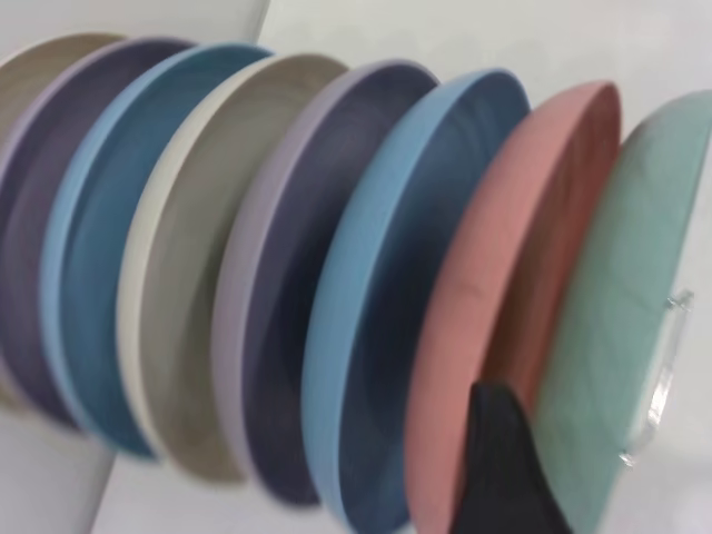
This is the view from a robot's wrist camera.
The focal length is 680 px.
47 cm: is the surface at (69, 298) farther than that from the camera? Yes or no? no
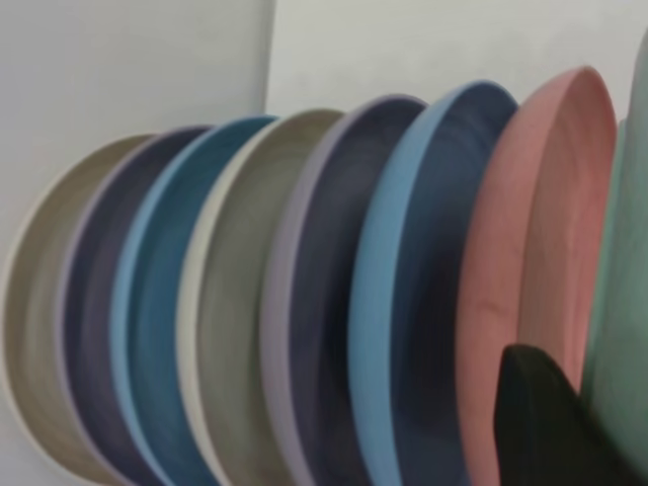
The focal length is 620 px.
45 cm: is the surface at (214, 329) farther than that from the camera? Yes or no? no
